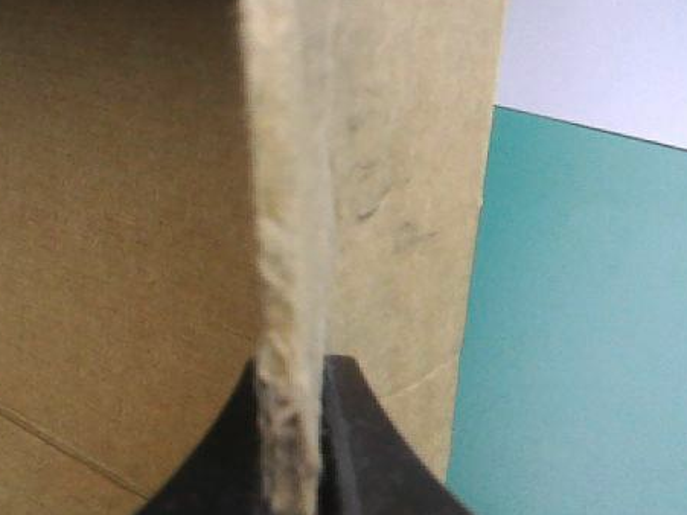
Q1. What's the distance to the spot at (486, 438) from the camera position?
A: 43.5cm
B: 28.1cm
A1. A

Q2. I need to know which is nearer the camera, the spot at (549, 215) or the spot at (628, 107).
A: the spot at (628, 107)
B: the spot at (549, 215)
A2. B

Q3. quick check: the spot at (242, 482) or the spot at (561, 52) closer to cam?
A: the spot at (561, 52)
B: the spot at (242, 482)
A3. B

